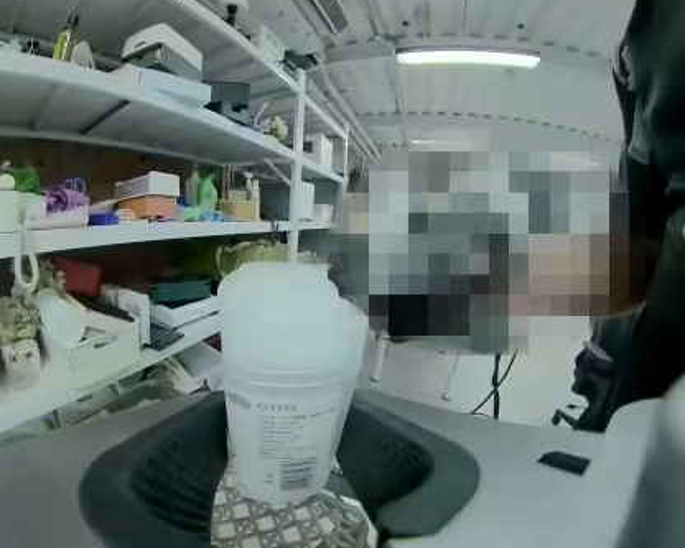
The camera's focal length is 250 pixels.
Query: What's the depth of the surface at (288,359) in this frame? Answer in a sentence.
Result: The surface at (288,359) has a depth from the camera of 7.5 centimetres.
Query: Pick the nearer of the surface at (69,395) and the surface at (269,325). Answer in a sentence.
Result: Measured from the camera, the closer of the surface at (69,395) and the surface at (269,325) is the surface at (269,325).
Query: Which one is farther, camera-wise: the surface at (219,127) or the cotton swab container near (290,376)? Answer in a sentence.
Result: Of the surface at (219,127) and the cotton swab container near (290,376), the more distant from the viewpoint is the surface at (219,127).
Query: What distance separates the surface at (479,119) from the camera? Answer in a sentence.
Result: Along the camera's viewing axis, the surface at (479,119) is 351.3 centimetres out.
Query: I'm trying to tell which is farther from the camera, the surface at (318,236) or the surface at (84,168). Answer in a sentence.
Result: Looking at the surface at (318,236) and the surface at (84,168), the one further back is the surface at (318,236).
